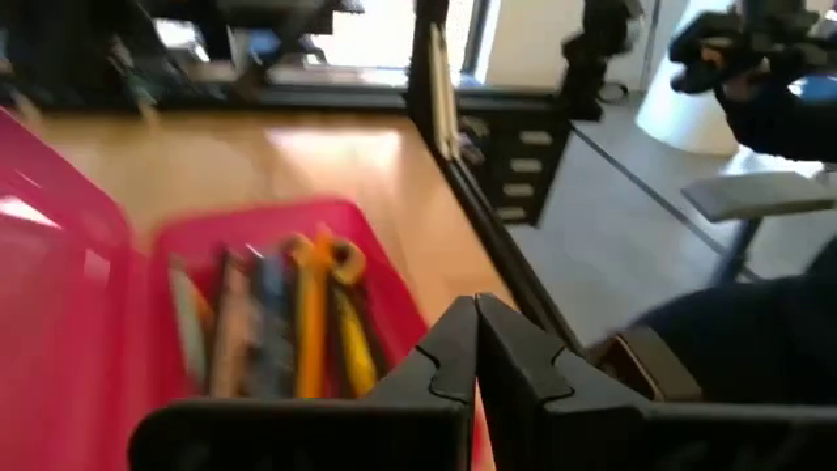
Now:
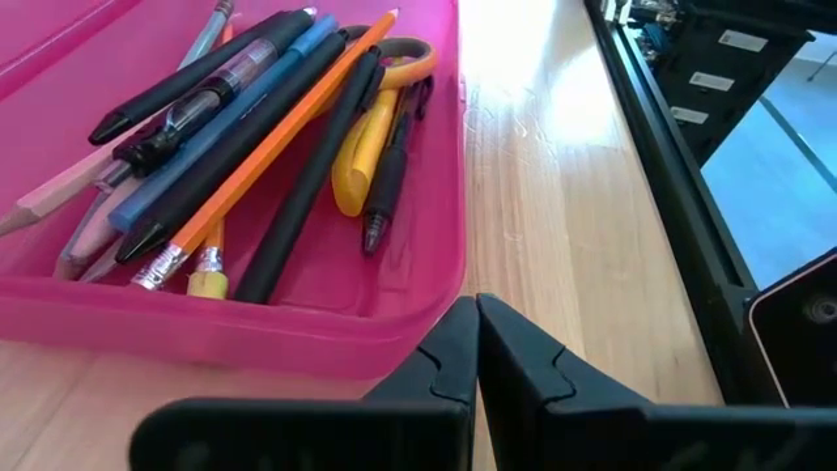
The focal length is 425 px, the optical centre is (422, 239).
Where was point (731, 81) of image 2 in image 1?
[540, 164]
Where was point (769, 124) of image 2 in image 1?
[578, 142]
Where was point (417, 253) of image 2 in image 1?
hidden
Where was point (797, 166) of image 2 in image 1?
[606, 171]
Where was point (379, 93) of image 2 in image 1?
[323, 301]
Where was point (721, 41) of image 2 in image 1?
[522, 139]
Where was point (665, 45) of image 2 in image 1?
[485, 148]
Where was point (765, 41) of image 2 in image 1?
[549, 135]
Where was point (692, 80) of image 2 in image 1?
[512, 167]
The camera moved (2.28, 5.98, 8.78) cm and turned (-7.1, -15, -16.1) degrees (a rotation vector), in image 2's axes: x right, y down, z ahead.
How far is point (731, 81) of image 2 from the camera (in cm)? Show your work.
Same point in image 1: (540, 164)
Lens distortion: small
With the camera's turn undone = (540, 164) rotated by (7.1, 15, 16.1) degrees = (704, 154)
Shift in y = 154 − 81 = 73 px
Pixels from centre = 154 − 239 = -85 px
Depth = (focal length × move down − pixels from centre × move ahead) ÷ shift = (425 × 5.98 − (-85) × 8.78) ÷ 73 = (2541.5 − (-746.3)) ÷ 73 = 3287.8 ÷ 73 = 45.0 cm
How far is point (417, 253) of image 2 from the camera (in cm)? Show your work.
Same point in image 1: hidden, so can't triangulate
Depth ≈ 15.1 cm
